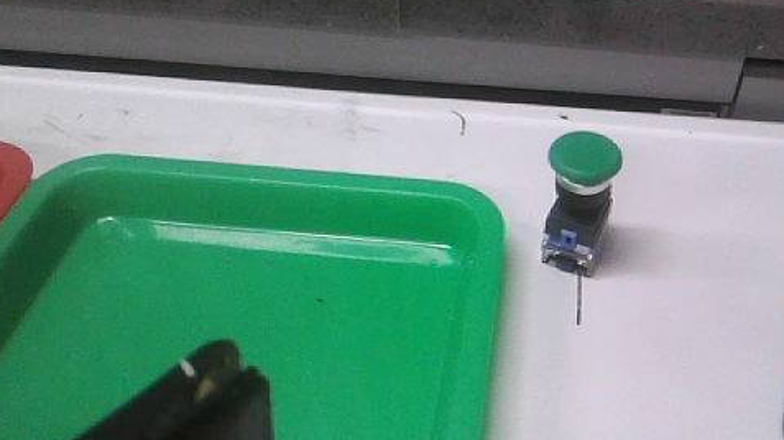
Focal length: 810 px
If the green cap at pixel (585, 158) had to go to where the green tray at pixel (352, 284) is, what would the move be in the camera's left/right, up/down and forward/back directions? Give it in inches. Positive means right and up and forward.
-4.8, -2.7, 1.0
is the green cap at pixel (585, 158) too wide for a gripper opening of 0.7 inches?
Yes
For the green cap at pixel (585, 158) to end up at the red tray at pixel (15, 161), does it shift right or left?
left
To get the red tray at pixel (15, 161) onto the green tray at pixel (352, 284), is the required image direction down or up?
down
